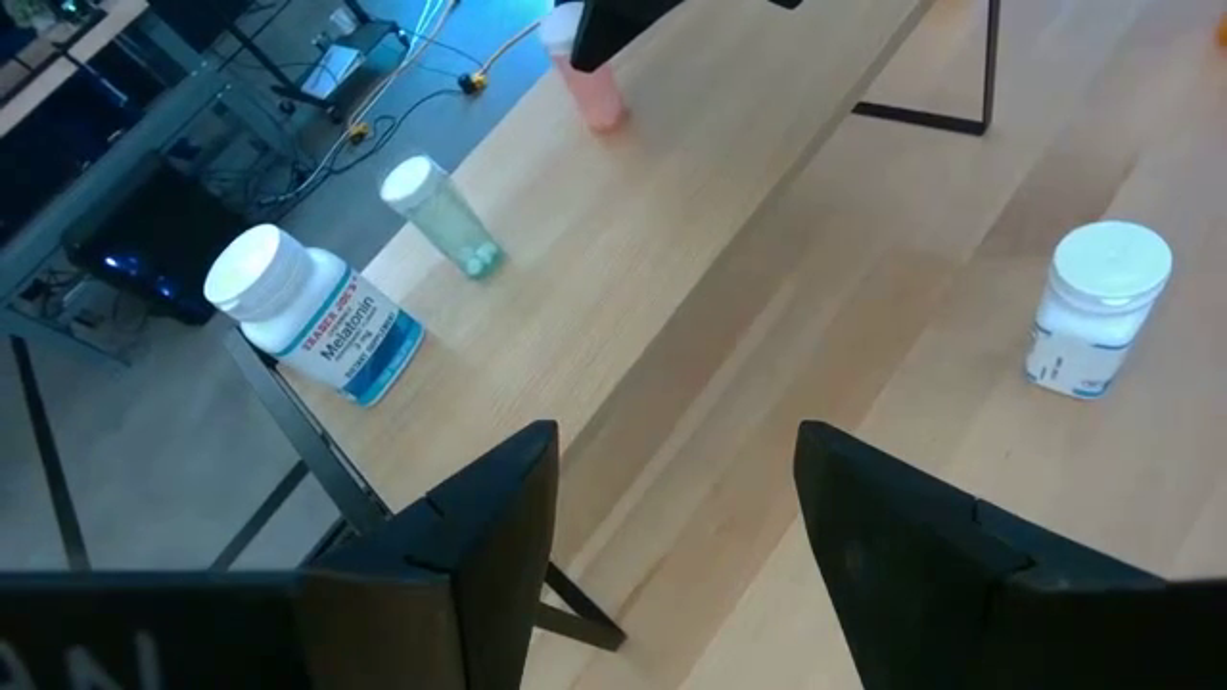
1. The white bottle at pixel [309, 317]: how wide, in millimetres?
about 49 millimetres
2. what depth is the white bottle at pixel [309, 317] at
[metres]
about 0.259 metres
